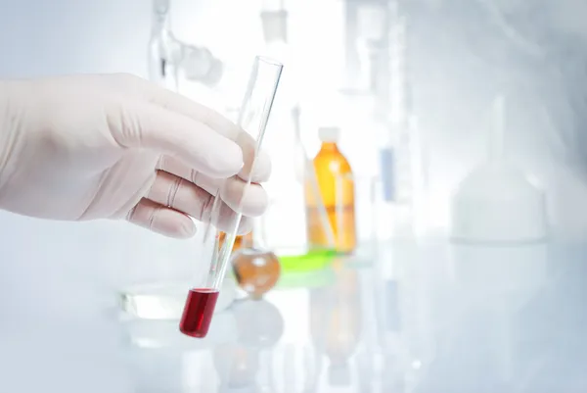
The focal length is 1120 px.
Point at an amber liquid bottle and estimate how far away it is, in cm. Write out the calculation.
Position in the image: (332, 196)
Edges: (329, 127), (337, 250)
Size in the image = sqrt((337 - 329)^2 + (250 - 127)^2) = 123 px
Real size ≈ 12.9 cm
Depth = focal length * real size / size in the image = 1120 * 12.9 / 123 = 117.5 cm
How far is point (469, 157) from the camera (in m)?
1.337
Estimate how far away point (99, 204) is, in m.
0.792
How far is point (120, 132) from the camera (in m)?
0.689
